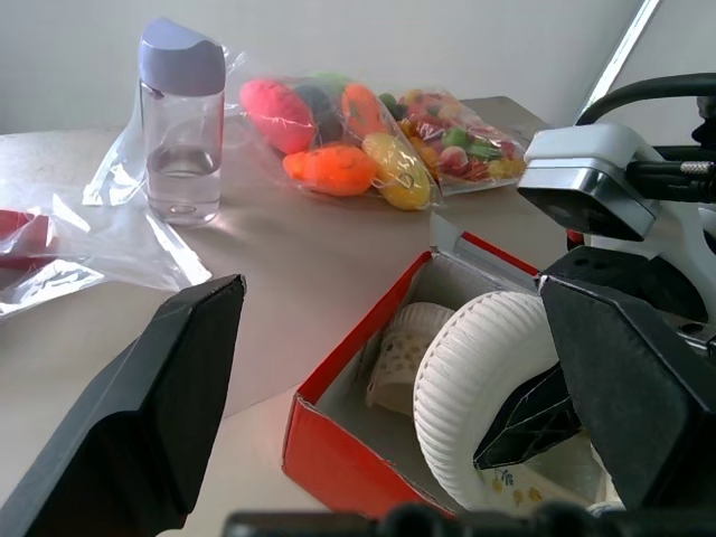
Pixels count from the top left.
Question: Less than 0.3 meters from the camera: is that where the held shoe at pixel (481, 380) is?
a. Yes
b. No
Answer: a. Yes

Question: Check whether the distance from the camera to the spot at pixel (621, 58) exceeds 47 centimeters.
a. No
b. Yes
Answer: b. Yes

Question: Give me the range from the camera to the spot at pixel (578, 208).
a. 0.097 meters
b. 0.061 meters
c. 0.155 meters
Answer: c. 0.155 meters

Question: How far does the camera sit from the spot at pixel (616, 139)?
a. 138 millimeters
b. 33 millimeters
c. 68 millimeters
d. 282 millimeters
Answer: a. 138 millimeters

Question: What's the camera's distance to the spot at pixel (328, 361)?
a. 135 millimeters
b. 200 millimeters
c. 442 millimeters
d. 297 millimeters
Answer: b. 200 millimeters

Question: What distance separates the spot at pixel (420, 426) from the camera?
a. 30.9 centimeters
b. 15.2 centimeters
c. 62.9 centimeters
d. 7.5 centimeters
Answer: b. 15.2 centimeters

